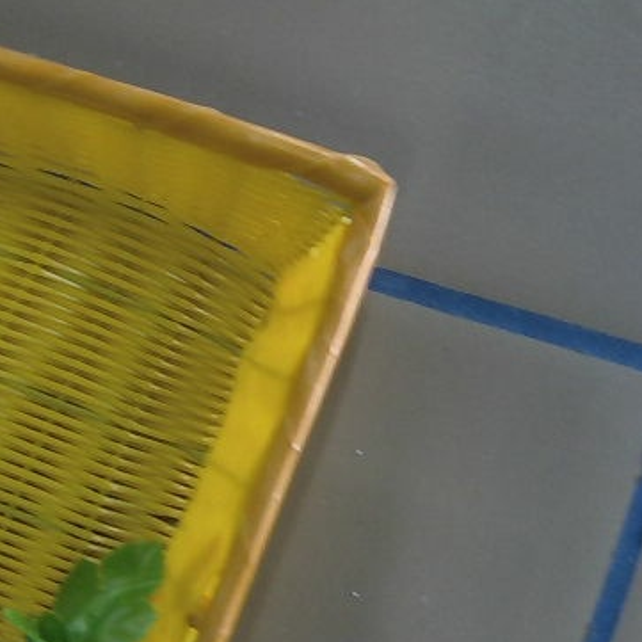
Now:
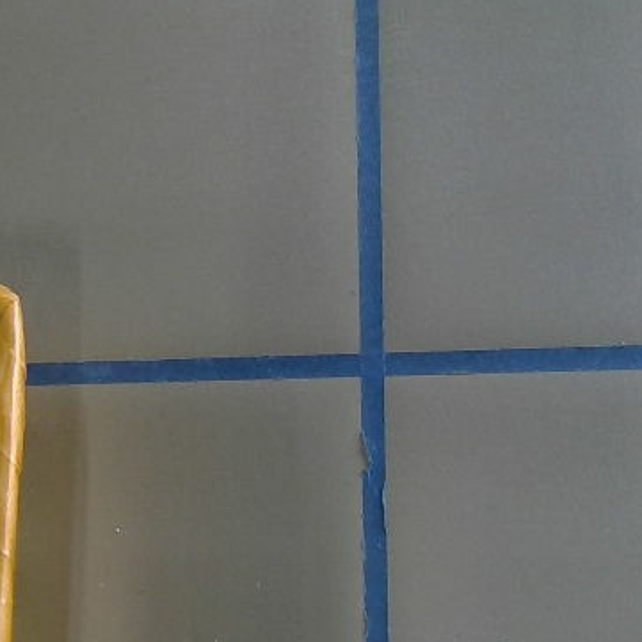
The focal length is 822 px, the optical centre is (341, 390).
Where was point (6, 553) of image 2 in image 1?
[295, 448]
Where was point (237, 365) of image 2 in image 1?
[543, 324]
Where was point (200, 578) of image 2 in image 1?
[430, 531]
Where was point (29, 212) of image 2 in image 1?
[371, 87]
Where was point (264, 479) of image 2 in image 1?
[531, 452]
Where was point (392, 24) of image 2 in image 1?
out of view
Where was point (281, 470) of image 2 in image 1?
[553, 449]
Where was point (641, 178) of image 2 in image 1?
out of view
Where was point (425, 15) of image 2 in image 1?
out of view
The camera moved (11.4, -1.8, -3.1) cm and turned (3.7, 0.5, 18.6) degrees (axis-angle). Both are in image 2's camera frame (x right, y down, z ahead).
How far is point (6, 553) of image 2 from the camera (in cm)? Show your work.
In image 1: (295, 448)
Lens distortion: small
Without the rotation = (295, 448) rotated by (-3.7, -0.5, -18.6) degrees = (317, 514)
Parallax in x = 317 - 6 = 311 px
Pixels from centre = 317 - 341 = -24 px
Depth = (focal length * move right - pixels from centre * move ahead) / parallax = (822 * 11.4 - (-24) * (-3.1)) / 311 = (9370.8 - 74.4) / 311 = 9296.4 / 311 = 29.9 cm
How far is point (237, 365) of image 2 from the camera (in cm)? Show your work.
In image 1: (543, 324)
Lens distortion: small
Without the rotation = (543, 324) rotated by (-3.7, -0.5, -18.6) degrees = (512, 317)
Parallax in x = 512 - 237 = 275 px
Pixels from centre = 512 - 341 = 171 px
Depth = (focal length * move right - pixels from centre * move ahead) / parallax = (822 * 11.4 - 171 * (-3.1)) / 275 = (9370.8 - (-530.1)) / 275 = 9900.9 / 275 = 36.0 cm
